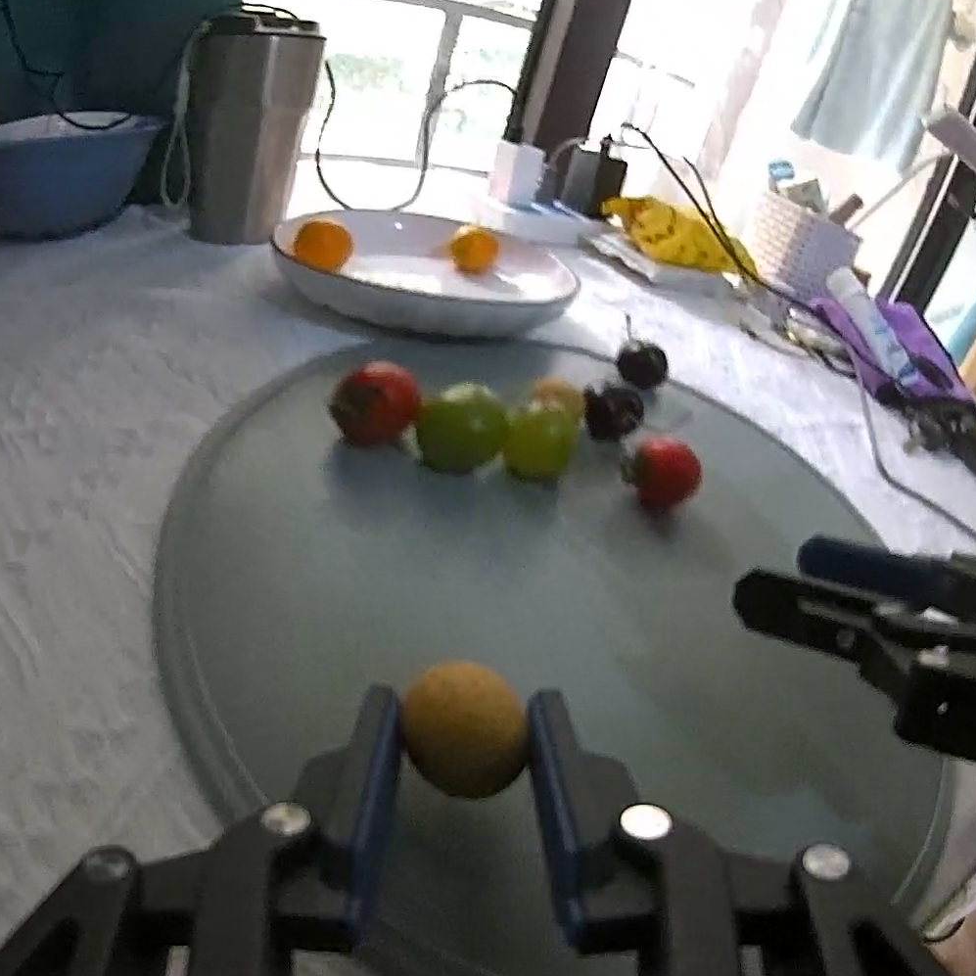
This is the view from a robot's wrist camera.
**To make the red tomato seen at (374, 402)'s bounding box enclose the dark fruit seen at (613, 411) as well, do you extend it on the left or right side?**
Right.

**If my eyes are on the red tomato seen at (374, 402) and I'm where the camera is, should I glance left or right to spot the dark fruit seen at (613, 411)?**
Right.

